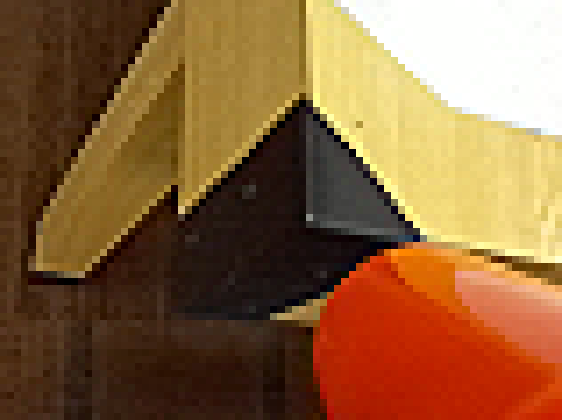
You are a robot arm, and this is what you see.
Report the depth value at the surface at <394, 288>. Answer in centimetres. I'd estimate 14.6 centimetres.
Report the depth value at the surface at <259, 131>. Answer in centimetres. I'd estimate 27.0 centimetres.
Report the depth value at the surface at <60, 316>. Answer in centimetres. I'd estimate 93.3 centimetres.
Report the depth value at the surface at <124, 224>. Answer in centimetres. I'd estimate 72.2 centimetres.
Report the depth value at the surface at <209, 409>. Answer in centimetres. I'd estimate 99.1 centimetres.
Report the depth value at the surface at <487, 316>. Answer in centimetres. I'd estimate 12.4 centimetres.
